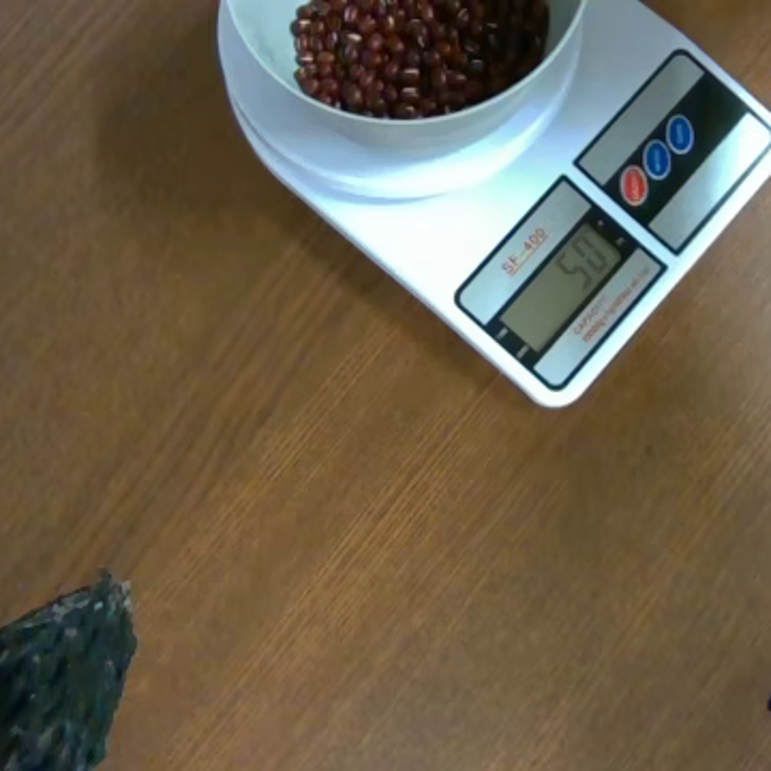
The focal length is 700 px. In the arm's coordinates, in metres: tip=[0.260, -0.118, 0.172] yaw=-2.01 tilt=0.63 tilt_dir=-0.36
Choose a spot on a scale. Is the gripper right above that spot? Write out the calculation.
Scale: pixel (581, 206)
Spot straight below the gripper: (489, 551)
Offset right in the picture ≈ 0.038 m
Offset up in the picture ≈ 0.136 m
Picture right, in the arm's axes = (cos(yaw), sin(yaw)) = (cos(-2.01), sin(-2.01)) = (-0.425, -0.905)
Picture up, in the arm's axes = (-sin(yaw), cos(yaw)) = (0.905, -0.425)
Move = offset right * picture right + offset up * picture up = 0.038 * (-0.425, -0.905) + 0.136 * (0.905, -0.425) = (0.107, -0.092) m
New position = tip + move = (0.260, -0.118) + (0.107, -0.092) = (0.367, -0.210) m
Length of the move = sqrt(0.107^2 + (-0.092)^2) = 0.141 m
Lined up (within 0.02 m)? 0.141 >= 0.02, so no
